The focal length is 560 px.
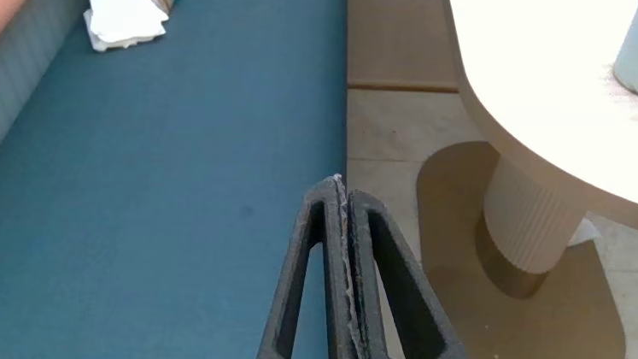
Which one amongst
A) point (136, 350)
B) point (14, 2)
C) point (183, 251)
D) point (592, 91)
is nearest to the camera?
point (592, 91)

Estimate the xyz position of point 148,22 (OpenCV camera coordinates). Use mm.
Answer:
(-310, -283, 1014)

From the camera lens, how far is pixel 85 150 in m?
0.812

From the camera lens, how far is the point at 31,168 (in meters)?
0.787

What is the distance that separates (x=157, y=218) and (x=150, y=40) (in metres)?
0.442

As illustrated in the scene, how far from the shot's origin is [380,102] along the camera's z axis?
1.598m

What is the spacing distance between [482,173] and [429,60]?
0.391 m

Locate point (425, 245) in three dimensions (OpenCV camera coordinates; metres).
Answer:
(0.233, 0.146, 1.227)

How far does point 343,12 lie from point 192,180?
0.554 m

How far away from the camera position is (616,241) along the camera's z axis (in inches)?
50.53

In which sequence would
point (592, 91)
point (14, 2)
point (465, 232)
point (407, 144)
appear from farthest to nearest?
point (407, 144), point (465, 232), point (14, 2), point (592, 91)

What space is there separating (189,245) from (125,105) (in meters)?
0.320

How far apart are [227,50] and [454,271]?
2.102ft

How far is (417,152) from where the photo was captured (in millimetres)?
1451

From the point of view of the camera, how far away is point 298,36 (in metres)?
1.034

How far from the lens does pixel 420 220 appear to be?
127.5 cm

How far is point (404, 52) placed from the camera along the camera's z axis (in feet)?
5.200

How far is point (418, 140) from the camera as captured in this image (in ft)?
4.869

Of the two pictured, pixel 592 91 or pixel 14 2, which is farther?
pixel 14 2

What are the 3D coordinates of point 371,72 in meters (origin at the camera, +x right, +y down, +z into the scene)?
(0.150, -0.306, 1.640)

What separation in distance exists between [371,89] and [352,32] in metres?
0.178

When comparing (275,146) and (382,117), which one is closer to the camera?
(275,146)
